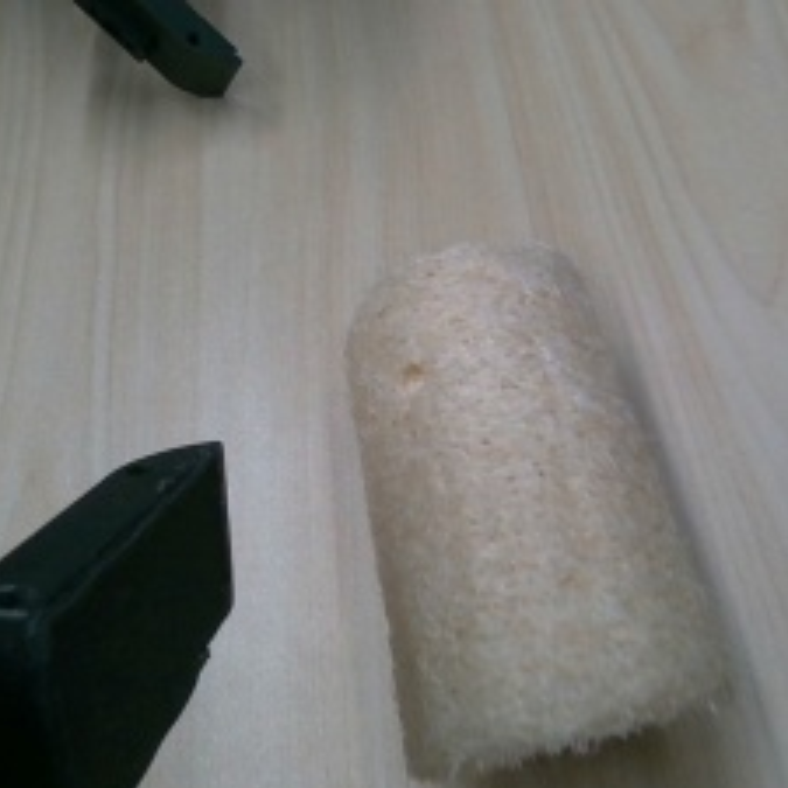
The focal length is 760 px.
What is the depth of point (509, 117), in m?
0.199
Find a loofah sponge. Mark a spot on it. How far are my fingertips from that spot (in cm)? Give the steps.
Where the fingertips would meet: pixel (538, 464), depth ≈ 11.2 cm
Loofah sponge: pixel (548, 614), depth ≈ 9.9 cm
Ahead = object depth − fingertip depth = 9.9 − 11.2 = -1.3 cm
Right of the fingertips ≈ 0.0 cm
Down from the fingertips ≈ 1.9 cm
Distance = √(ahead² + right² + down²) = √((-1.3)² + 0.0² + 1.9²) = 2.3 cm
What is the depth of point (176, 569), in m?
0.076
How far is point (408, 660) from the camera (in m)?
0.110
